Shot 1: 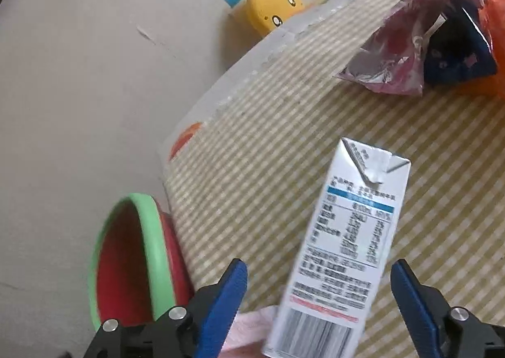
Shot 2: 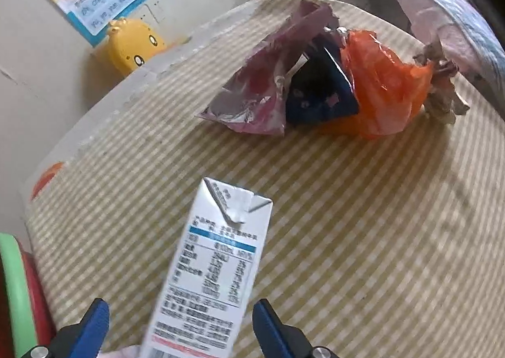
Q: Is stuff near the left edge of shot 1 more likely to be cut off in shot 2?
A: Yes.
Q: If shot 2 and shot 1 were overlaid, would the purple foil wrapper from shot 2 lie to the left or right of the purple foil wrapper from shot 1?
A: Left.
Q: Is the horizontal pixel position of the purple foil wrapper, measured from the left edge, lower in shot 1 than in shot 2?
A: No.
